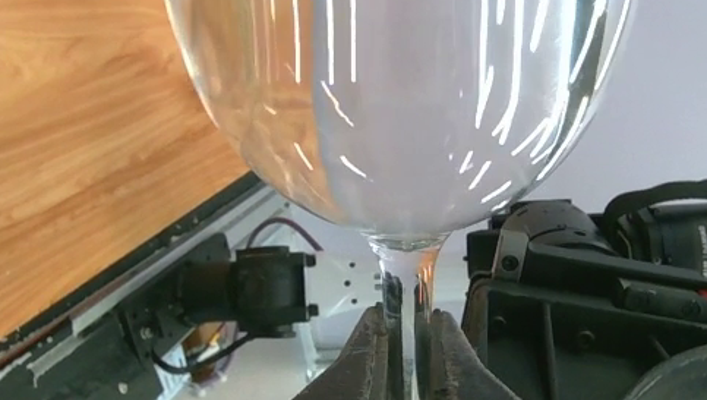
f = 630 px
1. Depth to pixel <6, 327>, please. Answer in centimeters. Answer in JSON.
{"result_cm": 46.6}
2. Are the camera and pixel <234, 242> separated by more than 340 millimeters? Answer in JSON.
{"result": true}
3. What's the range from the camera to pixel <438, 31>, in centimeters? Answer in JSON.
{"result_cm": 7.0}
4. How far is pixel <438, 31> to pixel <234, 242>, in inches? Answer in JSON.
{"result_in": 29.0}
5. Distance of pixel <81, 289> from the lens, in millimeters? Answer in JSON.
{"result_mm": 540}
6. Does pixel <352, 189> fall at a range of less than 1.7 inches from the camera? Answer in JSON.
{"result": false}
